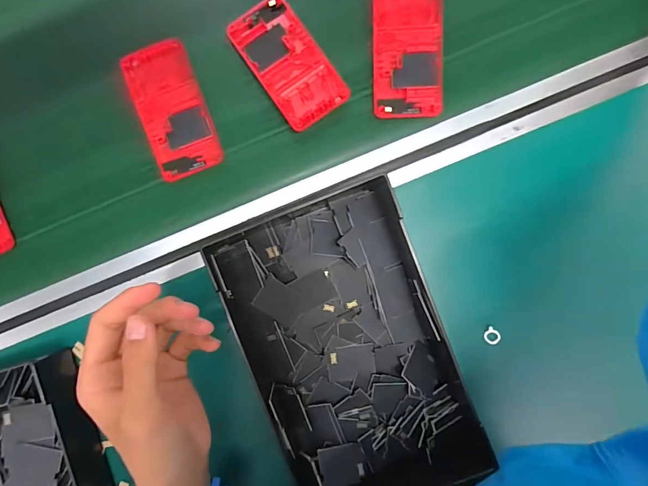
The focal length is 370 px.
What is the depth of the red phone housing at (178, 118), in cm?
34.6
